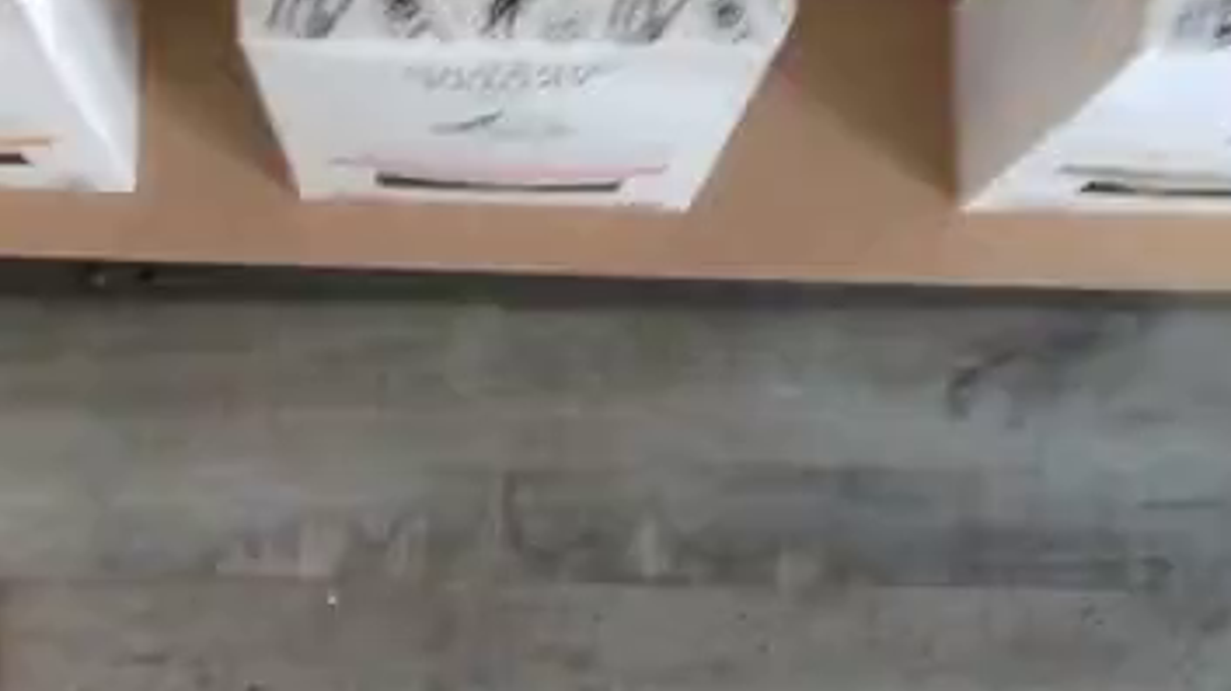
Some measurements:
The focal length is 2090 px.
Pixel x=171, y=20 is 0.0 centimeters above the shelf.
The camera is 62.7 centimeters above the shelf.
